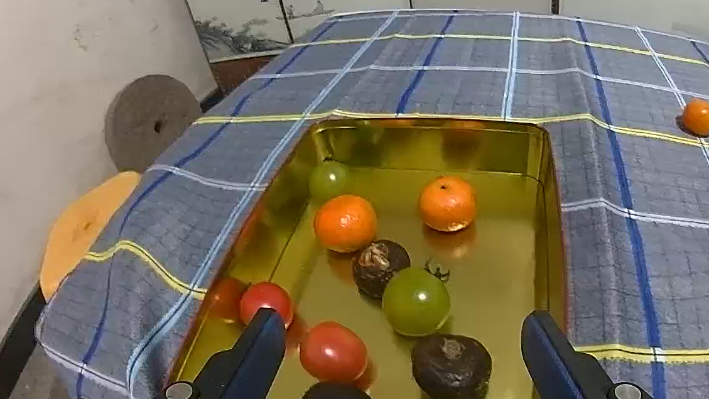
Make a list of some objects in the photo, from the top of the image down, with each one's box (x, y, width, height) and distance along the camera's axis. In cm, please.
- gray round disc: [105, 75, 96, 97]; 128.9 cm
- green tomato: [308, 160, 44, 44]; 26.1 cm
- orange round disc: [419, 176, 58, 56]; 24.0 cm
- orange round disc: [313, 194, 64, 59]; 23.4 cm
- dark brown mushroom: [352, 239, 59, 61]; 21.8 cm
- green tomato: [382, 267, 68, 69]; 18.8 cm
- red tomato: [207, 276, 39, 45]; 19.5 cm
- red tomato: [239, 282, 55, 45]; 20.4 cm
- red tomato: [300, 322, 69, 61]; 17.8 cm

